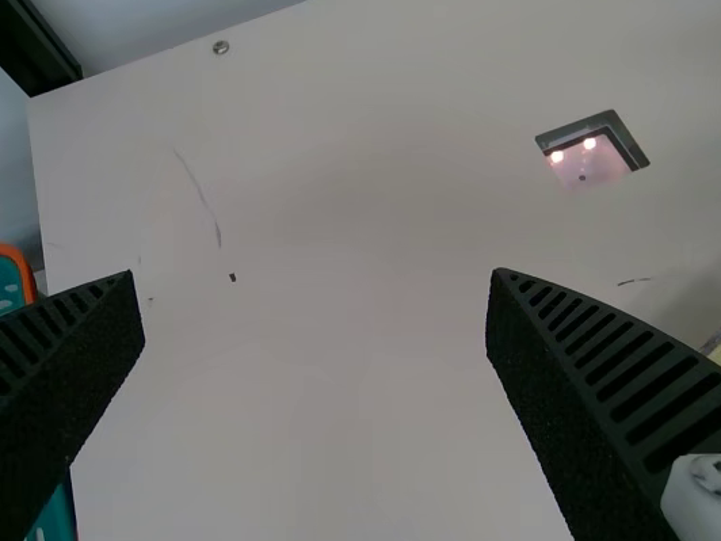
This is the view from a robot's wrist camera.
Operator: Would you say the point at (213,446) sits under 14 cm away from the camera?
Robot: No
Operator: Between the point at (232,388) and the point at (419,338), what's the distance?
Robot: Roughly 11.9 cm in a straight line.
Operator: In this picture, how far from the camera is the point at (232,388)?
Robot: Roughly 32.4 cm.
